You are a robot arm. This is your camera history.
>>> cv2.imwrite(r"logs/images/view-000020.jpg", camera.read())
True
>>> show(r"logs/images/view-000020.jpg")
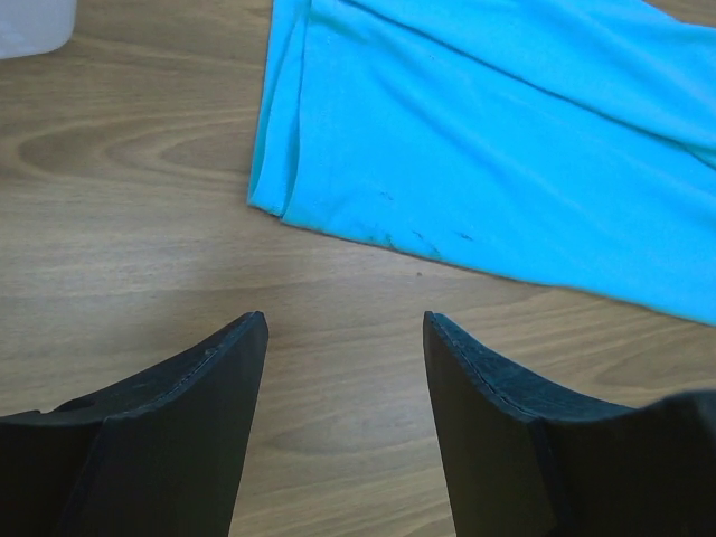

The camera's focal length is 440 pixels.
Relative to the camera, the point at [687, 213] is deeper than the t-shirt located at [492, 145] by 4.4cm.
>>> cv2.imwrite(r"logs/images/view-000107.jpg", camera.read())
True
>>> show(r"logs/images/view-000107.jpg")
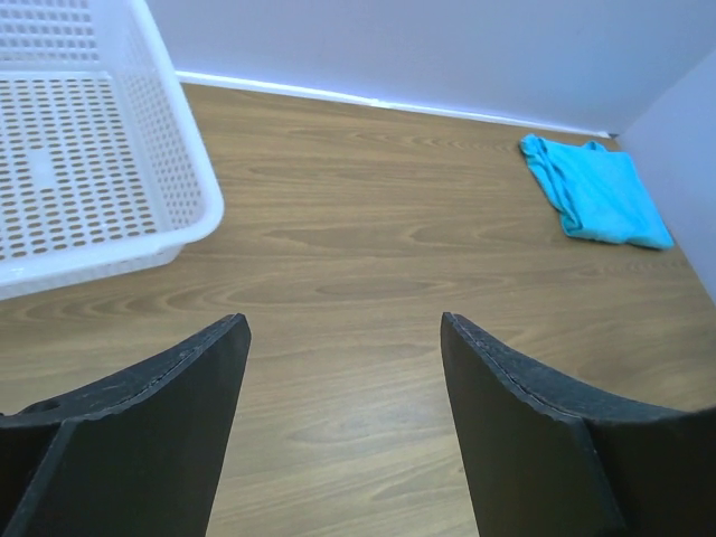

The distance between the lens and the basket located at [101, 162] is 45.7cm.
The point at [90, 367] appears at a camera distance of 37.1cm.
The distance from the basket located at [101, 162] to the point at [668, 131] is 94.6cm.
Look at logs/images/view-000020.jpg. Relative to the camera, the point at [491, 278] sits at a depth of 26.3cm.
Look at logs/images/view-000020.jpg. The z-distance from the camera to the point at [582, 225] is 28.0cm.
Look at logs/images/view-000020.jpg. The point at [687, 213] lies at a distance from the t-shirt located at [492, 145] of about 16.3cm.
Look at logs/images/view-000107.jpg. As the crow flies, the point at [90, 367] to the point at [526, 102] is 76.0cm.
